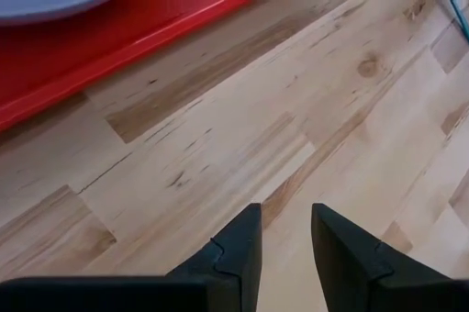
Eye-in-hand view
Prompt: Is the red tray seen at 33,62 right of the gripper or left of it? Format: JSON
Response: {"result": "left"}

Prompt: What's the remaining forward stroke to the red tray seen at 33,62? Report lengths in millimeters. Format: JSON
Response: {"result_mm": 88}

